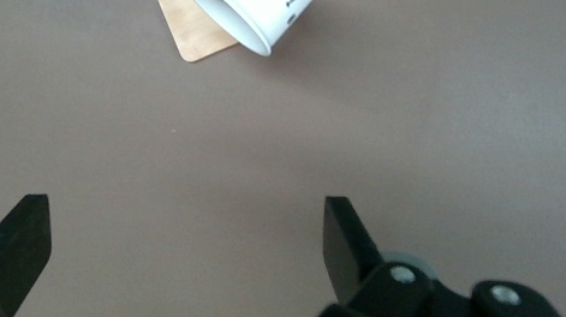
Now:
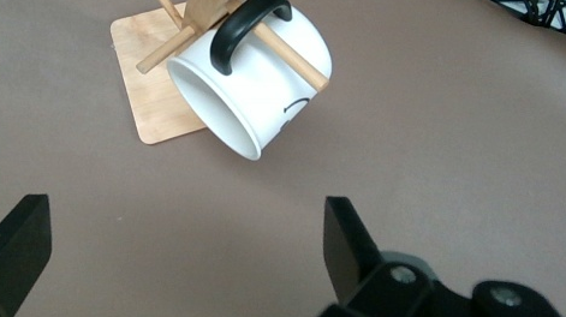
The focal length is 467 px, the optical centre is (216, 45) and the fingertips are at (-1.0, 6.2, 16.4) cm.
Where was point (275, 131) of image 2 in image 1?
[283, 27]
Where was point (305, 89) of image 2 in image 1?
out of view
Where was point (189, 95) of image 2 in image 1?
[204, 4]
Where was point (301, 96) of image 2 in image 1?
out of view
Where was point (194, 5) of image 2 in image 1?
out of view
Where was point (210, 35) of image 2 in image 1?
out of view
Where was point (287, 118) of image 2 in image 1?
[293, 12]
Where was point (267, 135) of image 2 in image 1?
[275, 31]
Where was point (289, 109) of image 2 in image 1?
[292, 4]
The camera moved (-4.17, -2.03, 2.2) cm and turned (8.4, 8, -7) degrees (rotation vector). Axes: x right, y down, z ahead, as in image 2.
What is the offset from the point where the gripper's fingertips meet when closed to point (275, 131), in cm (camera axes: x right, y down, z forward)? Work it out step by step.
Match in image 1: (283, 27)
Lens distortion: small
With the camera's turn undone = (283, 27) rotated by (-8.4, -8, 7) degrees = (215, 100)
Parallax in x = 215 - 275 = -60 px
Pixels from centre = 215 - 216 = -1 px
Depth = (focal length × move right - pixels from centre × move ahead) / parallax = (467 × (-4.17) - (-1) × 2.2) / (-60) = (-1947.39 - (-2.2)) / (-60) = -1945.19 / (-60) = 32.4 cm
Right of the camera = (x - centre x) × depth / focal length = (275 - 216) × 32.4 / 467 = 4.1 cm
Down from the camera = (y - centre y) × depth / focal length = (131 - 45) × 32.4 / 467 = 6.0 cm
Offset = (right, down, depth) - fingertips = (4.1, 6.0, 32.4) - (-1.0, 6.2, 16.4) = (5.1, -0.2, 16.0) cm
Would the fingertips close on that exact spot? no
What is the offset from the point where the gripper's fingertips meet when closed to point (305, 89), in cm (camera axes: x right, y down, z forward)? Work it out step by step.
Match in image 1: out of view, so can't triangulate
Estimated depth ≈ 32.2 cm
Right of the camera = (x - centre x) × depth / focal length = (305 - 216) × 32.2 / 467 = 6.1 cm
Down from the camera = (y - centre y) × depth / focal length = (89 - 45) × 32.2 / 467 = 3.0 cm
Offset = (right, down, depth) - fingertips = (6.1, 3.0, 32.2) - (-1.0, 6.2, 16.4) = (7.1, -3.2, 15.8) cm
Would the fingertips close on that exact spot? no
